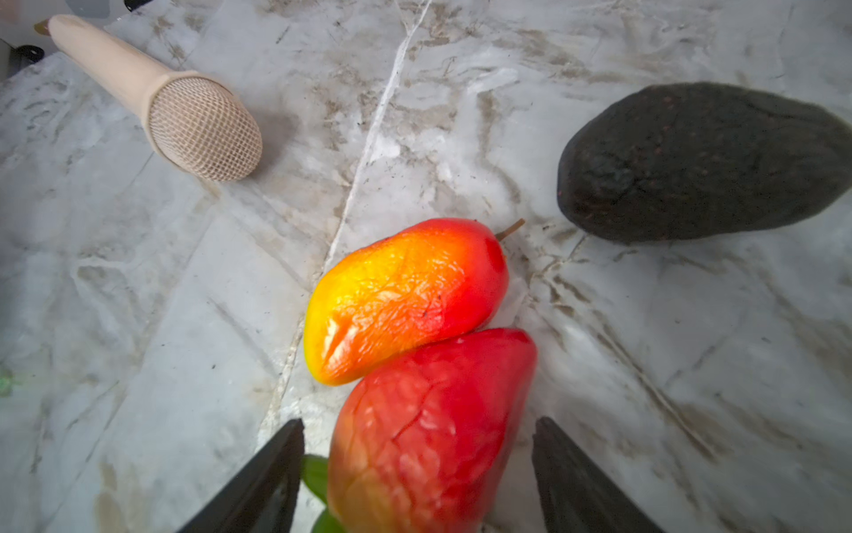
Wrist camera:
Input: How far to the side of the end effector does the red strawberry lie? Use cm.
Output: right by 0.6cm
Input: left or right for the black oval fruit
Output: right
Input: how far ahead of the gripper tips is the black oval fruit along its axis
Use cm.
Output: 3.3cm
Input: In image space from the wrist cam, does the gripper go up or down toward the black oval fruit?
Output: up
